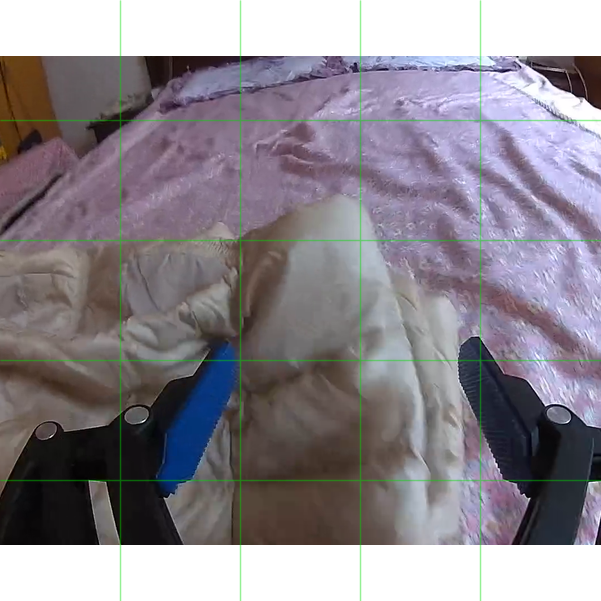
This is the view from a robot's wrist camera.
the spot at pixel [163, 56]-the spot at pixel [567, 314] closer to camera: the spot at pixel [567, 314]
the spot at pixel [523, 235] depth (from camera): 0.28 meters
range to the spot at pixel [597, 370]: 0.17 meters
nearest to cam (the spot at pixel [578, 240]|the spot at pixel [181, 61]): the spot at pixel [578, 240]
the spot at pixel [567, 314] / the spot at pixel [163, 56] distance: 2.08 meters
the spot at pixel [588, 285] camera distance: 0.22 meters
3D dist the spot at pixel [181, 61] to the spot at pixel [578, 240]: 1.94 meters
